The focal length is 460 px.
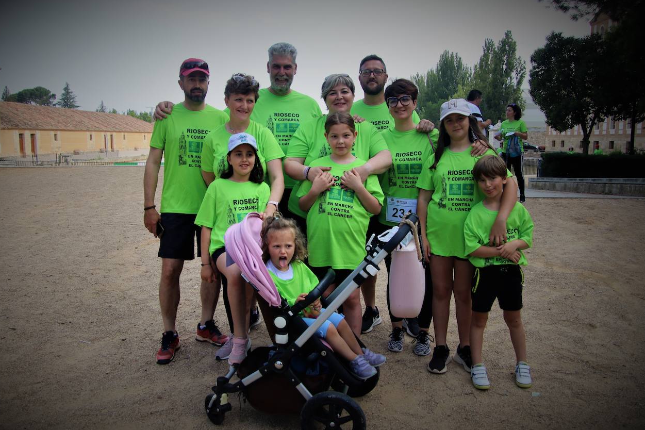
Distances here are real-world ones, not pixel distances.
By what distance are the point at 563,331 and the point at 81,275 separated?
6113 millimetres

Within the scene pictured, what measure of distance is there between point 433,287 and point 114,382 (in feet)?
8.75

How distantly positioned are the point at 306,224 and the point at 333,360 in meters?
1.31

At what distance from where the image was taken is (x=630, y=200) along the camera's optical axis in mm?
11717

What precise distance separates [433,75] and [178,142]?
61.1 m

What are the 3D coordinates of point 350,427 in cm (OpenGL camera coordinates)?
(18, -139, -300)

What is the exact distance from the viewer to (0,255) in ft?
24.6

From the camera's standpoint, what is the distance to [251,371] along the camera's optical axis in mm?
3053

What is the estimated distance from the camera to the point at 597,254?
286 inches

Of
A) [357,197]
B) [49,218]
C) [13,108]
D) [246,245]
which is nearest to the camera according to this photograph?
[246,245]

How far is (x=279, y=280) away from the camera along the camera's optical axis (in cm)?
303

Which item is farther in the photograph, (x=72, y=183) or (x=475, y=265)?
(x=72, y=183)

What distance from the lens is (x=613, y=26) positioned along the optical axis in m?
16.1

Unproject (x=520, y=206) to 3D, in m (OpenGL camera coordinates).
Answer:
(1.50, 0.06, -3.54)

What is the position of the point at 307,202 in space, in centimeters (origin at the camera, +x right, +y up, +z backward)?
(-12, 9, -355)

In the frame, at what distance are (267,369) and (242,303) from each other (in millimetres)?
695

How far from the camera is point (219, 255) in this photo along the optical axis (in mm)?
3415

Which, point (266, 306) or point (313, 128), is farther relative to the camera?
point (313, 128)

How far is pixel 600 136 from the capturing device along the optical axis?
117ft

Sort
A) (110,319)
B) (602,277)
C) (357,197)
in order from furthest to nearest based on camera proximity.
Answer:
(602,277) → (110,319) → (357,197)

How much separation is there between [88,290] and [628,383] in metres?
5.81

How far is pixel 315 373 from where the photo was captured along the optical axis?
2963 millimetres

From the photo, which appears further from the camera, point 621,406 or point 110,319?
point 110,319
